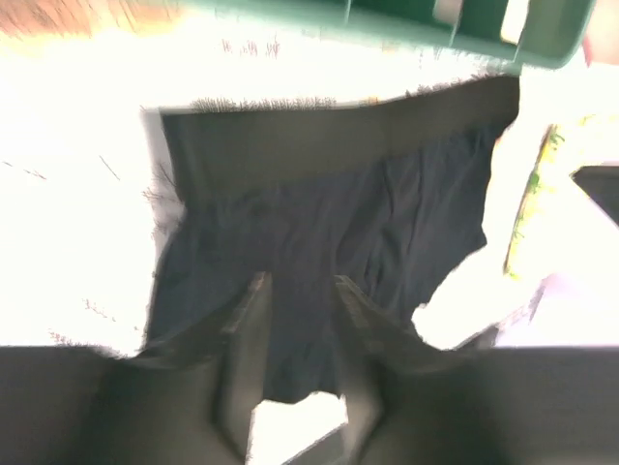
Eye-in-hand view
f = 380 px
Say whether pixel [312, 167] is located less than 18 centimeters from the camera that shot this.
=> No.
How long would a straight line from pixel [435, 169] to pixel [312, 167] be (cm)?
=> Estimated: 13.3 centimeters.
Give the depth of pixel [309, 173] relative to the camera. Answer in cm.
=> 23.3 centimeters from the camera.
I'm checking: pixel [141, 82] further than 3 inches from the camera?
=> Yes.
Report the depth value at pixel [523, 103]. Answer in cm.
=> Somewhere near 38.4 centimeters.
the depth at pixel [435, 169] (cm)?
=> Close to 31.4 centimeters.
